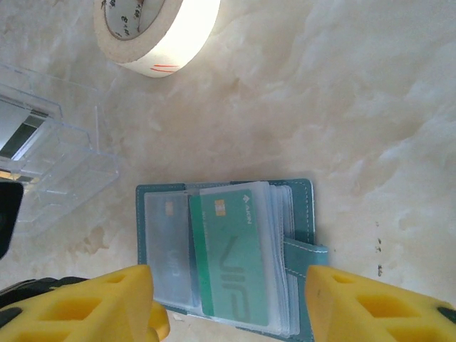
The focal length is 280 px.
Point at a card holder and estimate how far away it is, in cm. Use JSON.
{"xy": [300, 252], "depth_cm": 16.4}
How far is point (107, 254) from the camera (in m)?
0.28
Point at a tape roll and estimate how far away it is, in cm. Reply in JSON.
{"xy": [154, 50], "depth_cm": 20.8}
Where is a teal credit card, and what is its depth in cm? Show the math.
Location: (224, 217)
Opposite edges: (220, 193), (237, 320)
Size in pixels = √((237 − 220)² + (320 − 193)²) = 128 px
Real size ≈ 8.5 cm
Distance = focal length × real size / size in pixels = 280 × 8.5 / 128 = 18.6 cm
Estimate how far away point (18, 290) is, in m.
0.15
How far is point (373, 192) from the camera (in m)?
0.16
